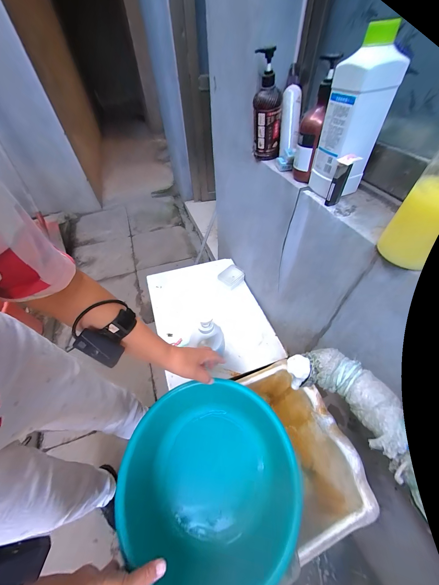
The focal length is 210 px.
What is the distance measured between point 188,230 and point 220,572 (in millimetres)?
1921

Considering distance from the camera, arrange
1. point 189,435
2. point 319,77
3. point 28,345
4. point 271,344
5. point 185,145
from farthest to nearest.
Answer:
point 185,145
point 271,344
point 189,435
point 319,77
point 28,345

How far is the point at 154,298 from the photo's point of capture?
0.969m

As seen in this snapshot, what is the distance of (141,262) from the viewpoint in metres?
1.662

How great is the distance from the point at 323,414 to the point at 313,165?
629 millimetres

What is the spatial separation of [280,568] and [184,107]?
224.1cm

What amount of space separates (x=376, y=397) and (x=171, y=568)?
51.8 centimetres

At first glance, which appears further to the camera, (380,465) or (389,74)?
(380,465)

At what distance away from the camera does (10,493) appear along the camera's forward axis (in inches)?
15.55

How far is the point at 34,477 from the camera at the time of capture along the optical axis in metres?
0.434

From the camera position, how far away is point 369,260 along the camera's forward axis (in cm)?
38.5

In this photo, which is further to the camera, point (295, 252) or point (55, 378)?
point (295, 252)

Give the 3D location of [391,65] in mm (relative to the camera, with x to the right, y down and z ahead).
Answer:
(259, -340, 317)

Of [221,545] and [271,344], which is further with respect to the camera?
[271,344]

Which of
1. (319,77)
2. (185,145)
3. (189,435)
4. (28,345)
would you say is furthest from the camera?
(185,145)

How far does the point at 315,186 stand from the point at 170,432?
73.7 cm

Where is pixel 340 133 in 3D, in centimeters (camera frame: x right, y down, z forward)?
(22.2, -29.3, 38.9)

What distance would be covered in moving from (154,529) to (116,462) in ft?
1.993

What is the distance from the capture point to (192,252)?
1.714m

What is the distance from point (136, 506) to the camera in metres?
0.487

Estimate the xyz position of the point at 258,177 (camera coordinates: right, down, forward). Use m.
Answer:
(0.132, -0.387, 0.711)

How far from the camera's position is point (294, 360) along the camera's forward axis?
0.427 metres

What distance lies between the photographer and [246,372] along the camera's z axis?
0.749 meters
